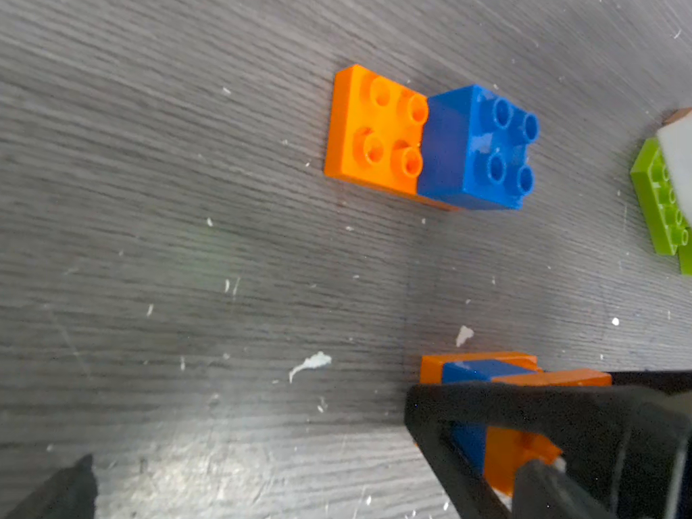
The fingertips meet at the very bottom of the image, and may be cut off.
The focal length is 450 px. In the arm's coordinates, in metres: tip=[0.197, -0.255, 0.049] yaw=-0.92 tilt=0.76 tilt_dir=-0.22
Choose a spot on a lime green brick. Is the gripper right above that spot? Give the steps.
Lime green brick: at (670, 234)
Where the gripper would land: (214, 435)
Offset right in the picture: about 0.299 m
Offset up in the picture: about 0.050 m
Picture right, in the arm's axes = (cos(yaw), sin(yaw)) = (cos(-0.92), sin(-0.92)) = (0.606, -0.796)
Picture up, in the arm's axes = (-sin(yaw), cos(yaw)) = (0.796, 0.606)
Move = offset right * picture right + offset up * picture up = 0.299 * (0.606, -0.796) + 0.050 * (0.796, 0.606) = (0.221, -0.208) m
Goal = tip + move = (0.197, -0.255) + (0.221, -0.208) = (0.418, -0.463) m
Length of the move = sqrt(0.221^2 + (-0.208)^2) = 0.303 m
Lined up (within 0.02 m)? 0.303 >= 0.02, so no
